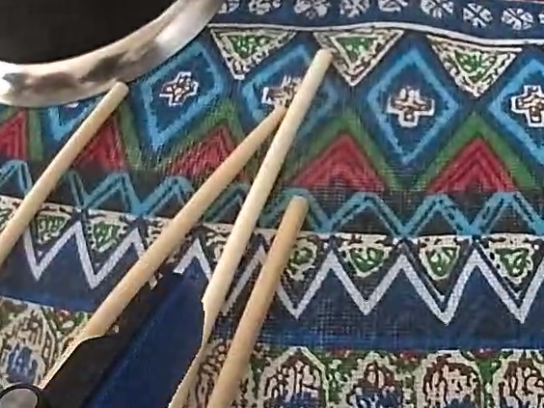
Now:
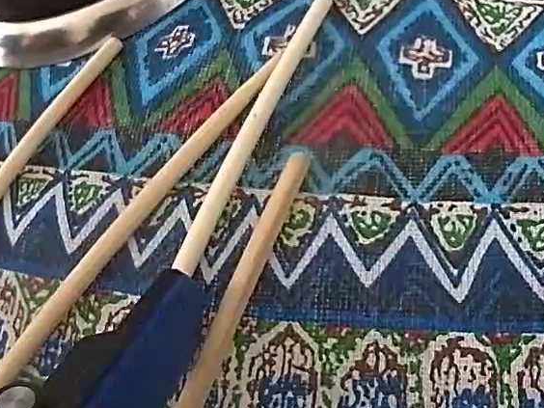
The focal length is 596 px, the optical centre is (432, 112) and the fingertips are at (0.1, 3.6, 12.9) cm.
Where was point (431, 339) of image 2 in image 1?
[423, 357]
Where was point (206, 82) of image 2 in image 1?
[211, 129]
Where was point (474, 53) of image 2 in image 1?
[454, 101]
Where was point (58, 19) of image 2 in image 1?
[65, 62]
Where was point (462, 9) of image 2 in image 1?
[442, 59]
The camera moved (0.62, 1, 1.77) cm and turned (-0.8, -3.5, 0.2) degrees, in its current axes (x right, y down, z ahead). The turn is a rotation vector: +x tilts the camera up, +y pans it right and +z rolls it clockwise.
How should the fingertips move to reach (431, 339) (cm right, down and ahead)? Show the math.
Same point in image 1: (423, 357)
Lens distortion: noticeable, but triangulation still works here
With the camera's turn undone = (423, 357) rotated by (0.8, 3.5, -0.2) degrees = (460, 348)
Parallax in x = 460 - 431 = 29 px
Pixels from centre = 460 - 432 = 28 px
Depth = (focal length × move right - pixels from centre × move ahead) / parallax = (596 × 0.62 - 28 × 1.77) / 29 = (369.52 - 49.56) / 29 = 319.96 / 29 = 11.0 cm
Right of the camera ≈ 0.0 cm
Down from the camera ≈ 4.4 cm
From the fingertips = (right, down, depth) - fingertips = (0.0, 4.4, 11.0) - (0.1, 3.6, 12.9) = (-0.1, 0.8, -1.9) cm
Is that point where the fingertips would close? yes
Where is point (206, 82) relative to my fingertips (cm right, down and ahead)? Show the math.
Same point in image 1: (211, 129)
Lens distortion: noticeable, but triangulation still works here
With the camera's turn undone = (211, 129) rotated by (0.8, 3.5, -0.2) degrees = (252, 121)
Parallax in x = 252 - 206 = 46 px
Pixels from centre = 252 - 432 = -180 px
Depth = (focal length × move right - pixels from centre × move ahead) / parallax = (596 × 0.62 - (-180) × 1.77) / 46 = (369.52 - (-318.6)) / 46 = 688.12 / 46 = 15.0 cm
Right of the camera ≈ -6.0 cm
Down from the camera ≈ -0.8 cm
From the fingertips = (right, down, depth) - fingertips = (-6.0, -0.8, 15.0) - (0.1, 3.6, 12.9) = (-6.1, -4.4, 2.1) cm
Is that point where the fingertips would close? no
